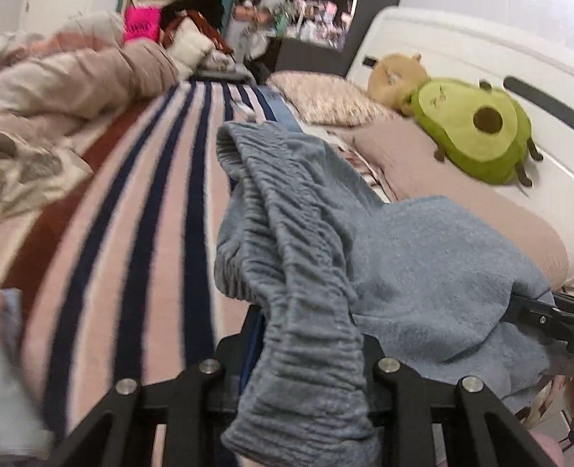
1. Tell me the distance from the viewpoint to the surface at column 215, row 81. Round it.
Around 162 cm.
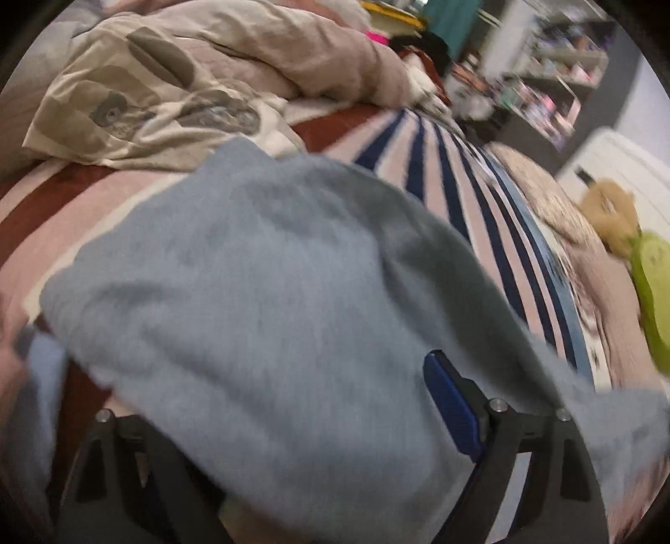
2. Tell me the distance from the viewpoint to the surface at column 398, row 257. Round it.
Around 13 cm.
